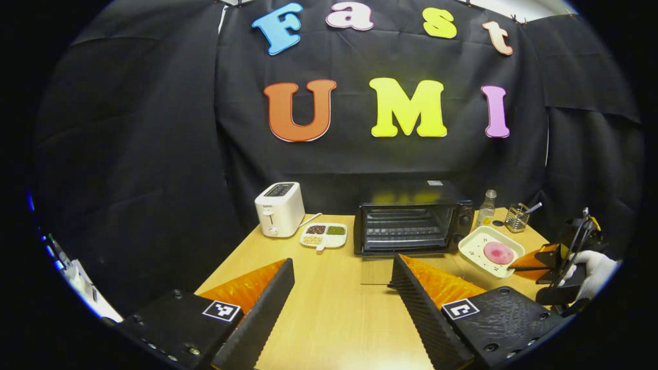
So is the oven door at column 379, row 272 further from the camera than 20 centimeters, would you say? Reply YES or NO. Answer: YES
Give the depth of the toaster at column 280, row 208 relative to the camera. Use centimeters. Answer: around 64.1 centimeters
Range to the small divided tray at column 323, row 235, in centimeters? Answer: around 66.8 centimeters
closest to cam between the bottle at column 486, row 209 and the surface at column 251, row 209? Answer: the bottle at column 486, row 209
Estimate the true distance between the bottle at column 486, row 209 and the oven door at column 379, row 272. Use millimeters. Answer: around 406 millimeters
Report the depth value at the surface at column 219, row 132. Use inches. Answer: around 31.6 inches
